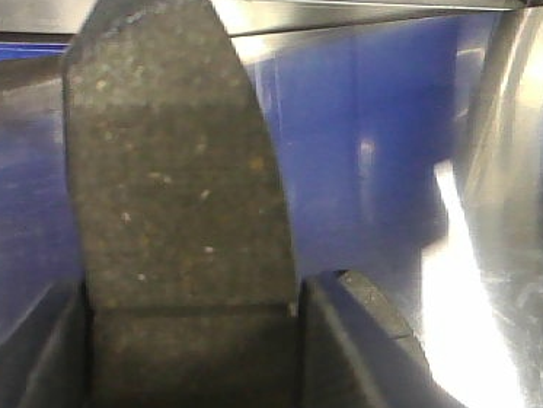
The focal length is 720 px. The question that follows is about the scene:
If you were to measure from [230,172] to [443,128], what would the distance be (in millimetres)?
463

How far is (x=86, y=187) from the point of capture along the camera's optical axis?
10.4 cm

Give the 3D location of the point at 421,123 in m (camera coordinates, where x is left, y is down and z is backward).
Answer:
(-0.111, -0.061, -0.548)

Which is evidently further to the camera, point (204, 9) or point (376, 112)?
point (376, 112)

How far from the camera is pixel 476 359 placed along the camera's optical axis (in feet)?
1.256

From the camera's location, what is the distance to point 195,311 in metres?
0.115

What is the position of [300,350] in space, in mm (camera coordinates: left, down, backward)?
(-4, 23, -117)

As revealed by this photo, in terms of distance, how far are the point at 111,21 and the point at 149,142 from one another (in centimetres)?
1.9

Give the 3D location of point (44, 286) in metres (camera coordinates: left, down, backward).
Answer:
(0.121, 0.044, -0.380)

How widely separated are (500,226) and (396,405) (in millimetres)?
402

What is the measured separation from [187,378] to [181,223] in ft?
0.086

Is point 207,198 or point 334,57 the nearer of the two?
point 207,198

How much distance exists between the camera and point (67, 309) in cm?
10.8

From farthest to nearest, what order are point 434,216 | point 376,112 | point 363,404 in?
point 376,112 > point 434,216 > point 363,404

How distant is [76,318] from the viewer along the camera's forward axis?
0.109 m

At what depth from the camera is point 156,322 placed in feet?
0.378

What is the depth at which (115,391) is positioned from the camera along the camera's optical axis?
11.5cm

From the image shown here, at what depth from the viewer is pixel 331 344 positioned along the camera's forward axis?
0.105m

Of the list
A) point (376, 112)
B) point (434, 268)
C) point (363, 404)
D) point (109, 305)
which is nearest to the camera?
point (363, 404)

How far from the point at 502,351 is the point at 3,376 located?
0.340 metres

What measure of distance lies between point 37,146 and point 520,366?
1.038 feet

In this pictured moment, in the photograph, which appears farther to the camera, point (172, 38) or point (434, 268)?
point (434, 268)

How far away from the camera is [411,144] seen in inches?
20.61
